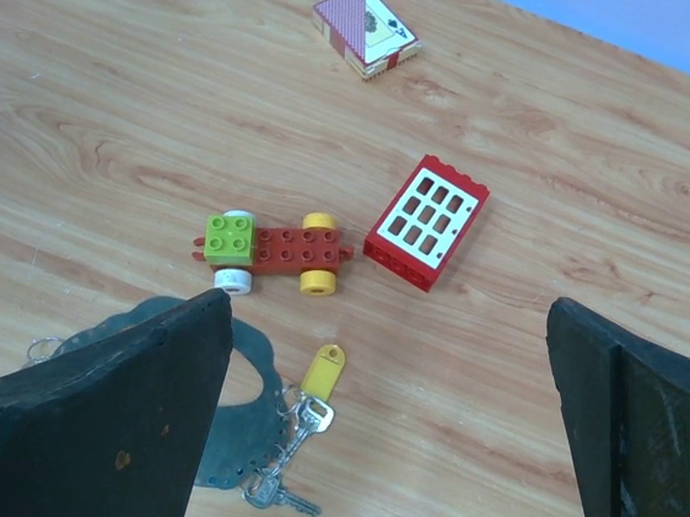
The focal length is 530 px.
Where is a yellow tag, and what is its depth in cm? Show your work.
Position in the image: (322, 370)
Opposite edges: (312, 396), (337, 345)
Apparent size = √((337 − 312)² + (396 − 345)²) = 57 px
Actual size ≈ 4.1 cm
Depth = focal length × actual size / apparent size = 530 × 4.1 / 57 = 38.1 cm
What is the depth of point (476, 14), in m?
0.564
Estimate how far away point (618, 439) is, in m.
0.096
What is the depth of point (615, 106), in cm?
54.1
